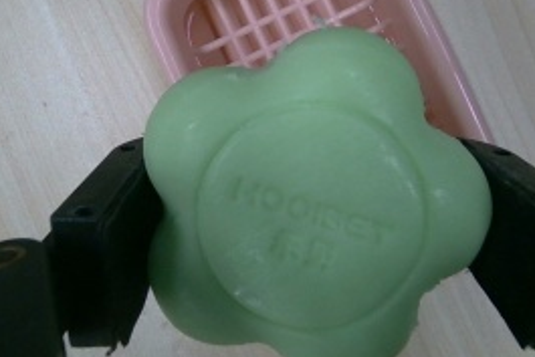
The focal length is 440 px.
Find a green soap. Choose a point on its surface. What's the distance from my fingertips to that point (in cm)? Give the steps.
Where the fingertips would meet: at (298, 156), depth ≈ 11.2 cm
Green soap: at (326, 196), depth ≈ 6.7 cm
Forward = object depth - fingertip depth = 6.7 - 11.2 = -4.5 cm
Right of the fingertips ≈ 0.1 cm
Down from the fingertips ≈ 0.4 cm
Straight-line distance = sqrt(forward^2 + right^2 + down^2) = sqrt((-4.5)^2 + 0.1^2 + 0.4^2) = 4.5 cm
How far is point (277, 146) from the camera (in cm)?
6.7
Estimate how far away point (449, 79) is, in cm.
13.7
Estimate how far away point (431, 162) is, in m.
0.070
